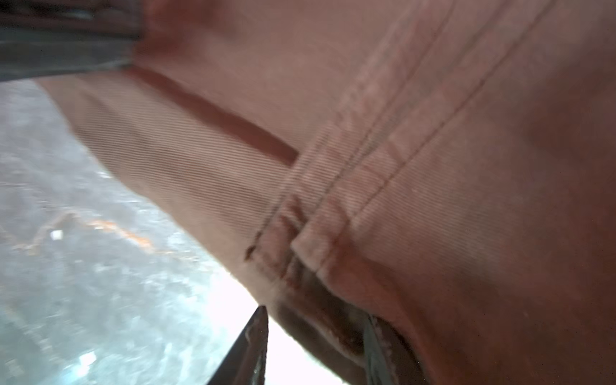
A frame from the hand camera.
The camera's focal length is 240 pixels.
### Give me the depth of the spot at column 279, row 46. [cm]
About 11.6 centimetres

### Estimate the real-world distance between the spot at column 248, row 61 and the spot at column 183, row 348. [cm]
About 14.8 centimetres

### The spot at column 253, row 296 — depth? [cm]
About 10.8 centimetres

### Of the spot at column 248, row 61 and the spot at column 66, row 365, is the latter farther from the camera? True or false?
True

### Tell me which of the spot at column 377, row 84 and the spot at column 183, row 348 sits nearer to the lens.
The spot at column 377, row 84

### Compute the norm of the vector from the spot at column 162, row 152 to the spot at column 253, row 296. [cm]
About 7.4 centimetres

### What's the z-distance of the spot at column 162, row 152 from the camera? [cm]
About 11.3 centimetres

